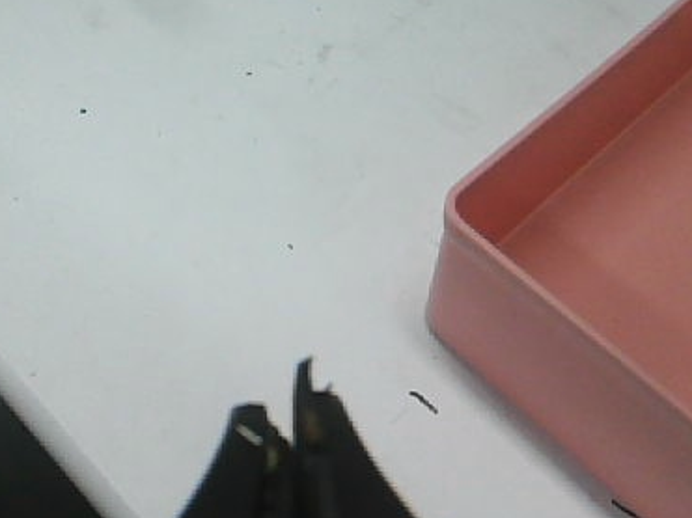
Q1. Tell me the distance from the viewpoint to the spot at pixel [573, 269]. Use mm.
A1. 476

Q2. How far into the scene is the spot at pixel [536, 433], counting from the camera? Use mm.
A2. 435

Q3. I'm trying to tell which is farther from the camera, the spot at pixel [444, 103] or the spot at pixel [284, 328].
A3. spot at pixel [444, 103]

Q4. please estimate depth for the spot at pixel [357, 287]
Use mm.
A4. 460

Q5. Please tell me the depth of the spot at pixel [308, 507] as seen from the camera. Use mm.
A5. 90

